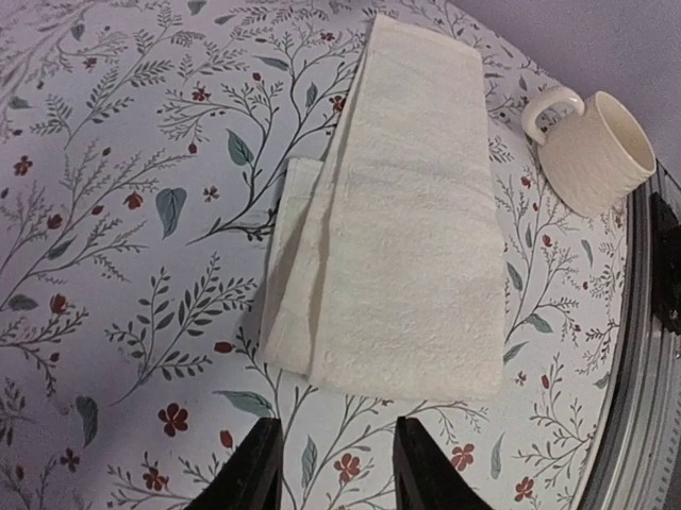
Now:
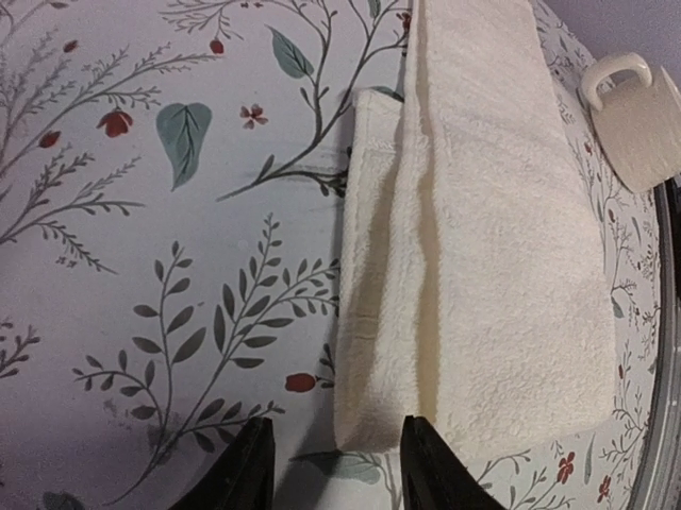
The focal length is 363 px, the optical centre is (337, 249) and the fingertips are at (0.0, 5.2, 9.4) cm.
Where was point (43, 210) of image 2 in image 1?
[94, 249]
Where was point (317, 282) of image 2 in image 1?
[239, 291]
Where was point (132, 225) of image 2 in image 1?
[141, 258]
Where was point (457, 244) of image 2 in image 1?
[345, 252]
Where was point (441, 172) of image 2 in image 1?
[336, 207]
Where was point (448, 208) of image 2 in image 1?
[341, 229]
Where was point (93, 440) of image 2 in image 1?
[109, 368]
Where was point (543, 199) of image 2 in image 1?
[430, 218]
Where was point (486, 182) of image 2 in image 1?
[375, 211]
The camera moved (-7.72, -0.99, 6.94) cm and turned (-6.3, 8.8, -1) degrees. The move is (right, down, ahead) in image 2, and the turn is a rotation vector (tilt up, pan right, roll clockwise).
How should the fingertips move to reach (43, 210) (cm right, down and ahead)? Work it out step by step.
Same point in image 1: (94, 249)
Lens distortion: too large to triangulate
Depth by eye ≈ 8.6 cm
Right of the camera ≈ -9.0 cm
Down from the camera ≈ -1.2 cm
From the fingertips = (right, down, depth) − fingertips = (-9.0, -1.2, 8.6) − (0.0, 5.2, 9.4) = (-9.0, -6.4, -0.8) cm
Between the fingers? no
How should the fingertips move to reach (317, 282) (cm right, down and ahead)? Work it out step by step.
Same point in image 1: (239, 291)
Lens distortion: small
With the camera's turn undone = (239, 291) rotated by (6.3, -8.8, 1) degrees = (177, 250)
Disparity in x = 177 − 317 = -140 px
Pixels from centre = 177 − 337 = -160 px
Depth = (focal length × move right − pixels from centre × move ahead) / disparity = (363 × (-7.72) − (-160) × 6.94) / (-140) = (-2802.36 − (-1110.4)) / (-140) = -1691.96 / (-140) = 12.1 cm
Right of the camera = (x − centre x) × depth / focal length = (317 − 337) × 12.1 / 363 = -0.7 cm
Down from the camera = (y − centre y) × depth / focal length = (282 − 249) × 12.1 / 363 = 1.1 cm
From the fingertips = (right, down, depth) − fingertips = (-0.7, 1.1, 12.1) − (0.0, 5.2, 9.4) = (-0.7, -4.1, 2.7) cm
Between the fingers? no
